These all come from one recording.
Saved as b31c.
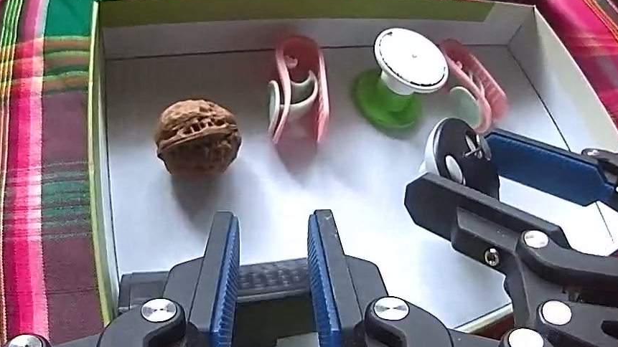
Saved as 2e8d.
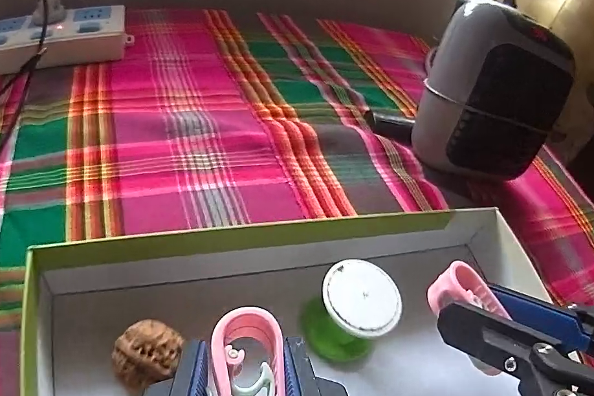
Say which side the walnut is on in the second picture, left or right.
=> Left
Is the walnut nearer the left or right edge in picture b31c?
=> Left
